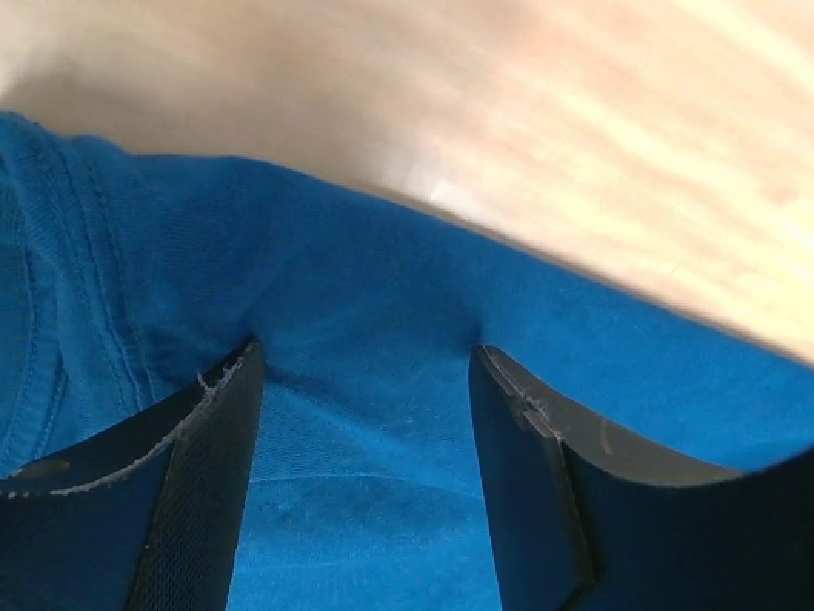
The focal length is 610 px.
Input: Looking at the image, how far left or right of the fingertips is the navy t-shirt at x=353, y=262? (Unit: cm)
Output: Left by 0.4 centimeters
Input: Where does the ribbed collar at x=14, y=216 sit laterally compared with the fingertips?
a: right by 7.1 centimeters
b: left by 7.1 centimeters
Output: b: left by 7.1 centimeters
Input: How far does the camera sit from the navy t-shirt at x=353, y=262?
a: 2.0 centimeters
b: 7.5 centimeters
c: 3.8 centimeters
d: 14.6 centimeters
Output: d: 14.6 centimeters
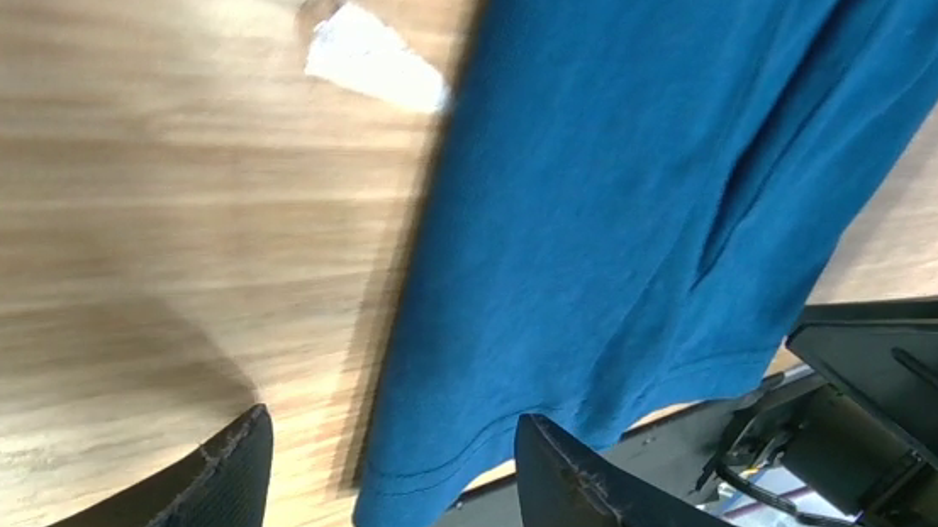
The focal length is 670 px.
Input: Looking at the image, how far left or right of the fingertips is the small white scrap at x=374, y=61? (Unit: cm)
Output: Left by 0.3 centimeters
Input: How far does the camera sit from the small white scrap at x=374, y=61?
a: 19.5 centimeters
b: 11.4 centimeters
Output: b: 11.4 centimeters
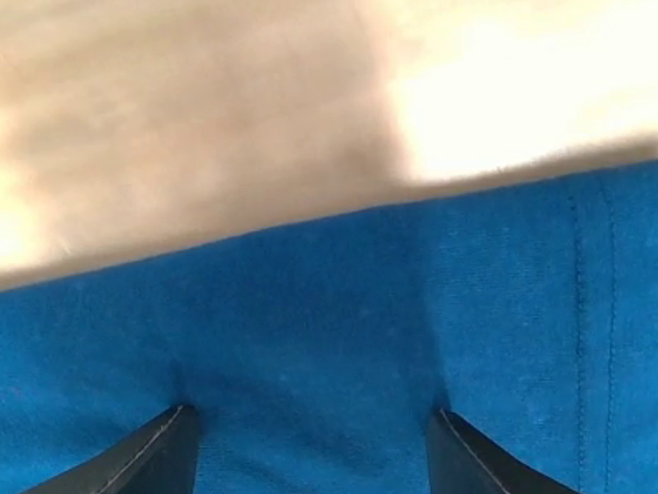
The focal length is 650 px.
Input: Looking at the image, how far left or right of the fingertips is the stitched hem at x=600, y=330?
a: right by 6.3 centimeters
b: left by 6.3 centimeters
Output: a: right by 6.3 centimeters
Input: How far does the camera sit from the shirt at x=318, y=315?
a: 7.2 centimeters
b: 13.7 centimeters
Output: b: 13.7 centimeters
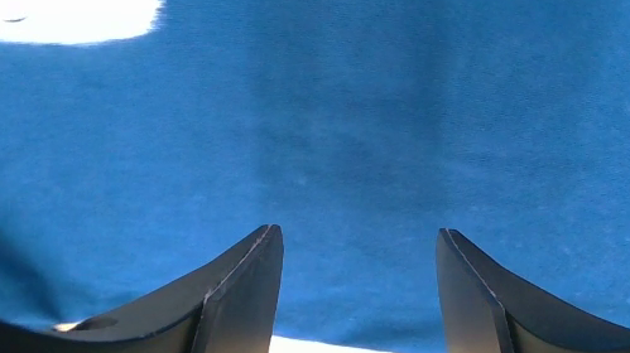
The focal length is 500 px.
Input: Looking at the image, how far left or right of the fingertips is the blue cloth at x=465, y=71?
a: left by 3.3 centimeters
b: right by 3.3 centimeters
Output: b: right by 3.3 centimeters
Input: How far does the camera sit from the blue cloth at x=465, y=71?
a: 9.1 centimeters
b: 15.1 centimeters
Output: b: 15.1 centimeters
